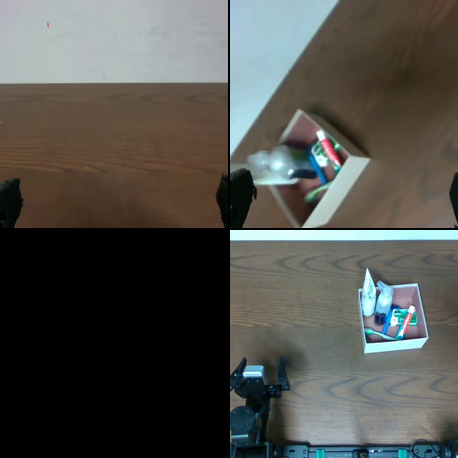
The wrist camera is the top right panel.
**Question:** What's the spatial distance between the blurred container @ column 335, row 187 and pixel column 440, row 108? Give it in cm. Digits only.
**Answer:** 26.3

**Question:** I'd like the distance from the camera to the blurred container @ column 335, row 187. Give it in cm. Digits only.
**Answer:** 40.7

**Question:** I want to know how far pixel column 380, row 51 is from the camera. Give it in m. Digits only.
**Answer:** 0.525

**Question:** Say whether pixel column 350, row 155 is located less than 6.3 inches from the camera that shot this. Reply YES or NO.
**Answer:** NO.

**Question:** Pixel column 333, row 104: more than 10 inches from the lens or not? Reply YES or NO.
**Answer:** YES.

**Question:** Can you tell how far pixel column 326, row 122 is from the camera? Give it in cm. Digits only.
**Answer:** 54.9

